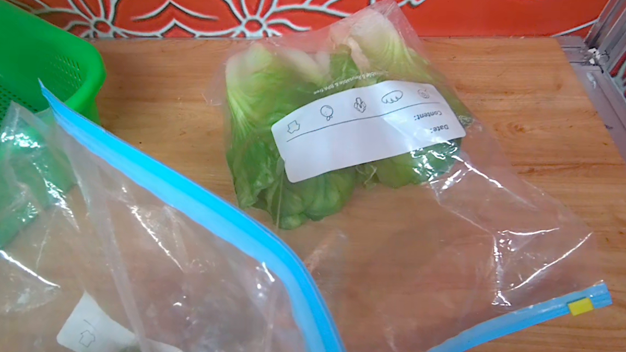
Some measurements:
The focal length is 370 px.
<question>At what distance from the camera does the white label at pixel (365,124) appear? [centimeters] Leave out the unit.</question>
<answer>28</answer>
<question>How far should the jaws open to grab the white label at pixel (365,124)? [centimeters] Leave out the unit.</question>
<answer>6</answer>
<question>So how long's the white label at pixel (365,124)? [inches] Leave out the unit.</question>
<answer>6</answer>
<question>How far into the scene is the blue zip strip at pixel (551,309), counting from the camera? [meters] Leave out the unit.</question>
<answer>0.27</answer>
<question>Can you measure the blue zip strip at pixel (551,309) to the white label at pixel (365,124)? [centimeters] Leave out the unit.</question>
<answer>18</answer>
